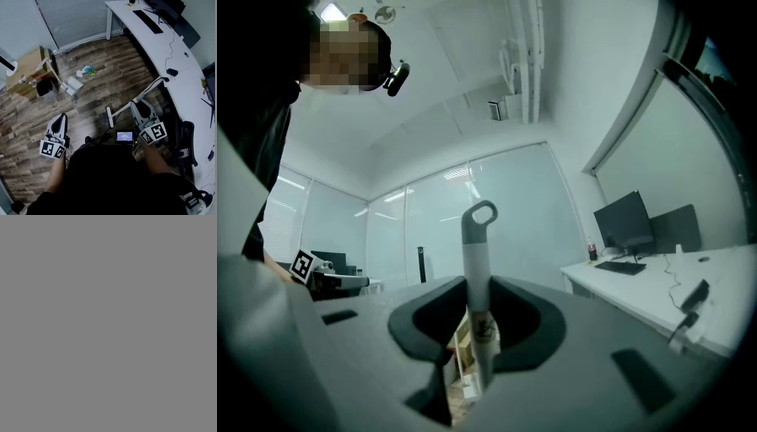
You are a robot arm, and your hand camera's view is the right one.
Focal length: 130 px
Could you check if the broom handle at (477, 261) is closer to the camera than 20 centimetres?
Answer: Yep
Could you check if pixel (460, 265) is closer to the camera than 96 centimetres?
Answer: Nope
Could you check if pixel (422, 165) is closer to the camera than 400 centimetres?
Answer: Yep
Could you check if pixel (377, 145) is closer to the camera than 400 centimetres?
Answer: Yep
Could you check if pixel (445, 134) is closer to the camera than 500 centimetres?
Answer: Yep
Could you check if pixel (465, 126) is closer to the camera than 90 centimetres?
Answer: Nope
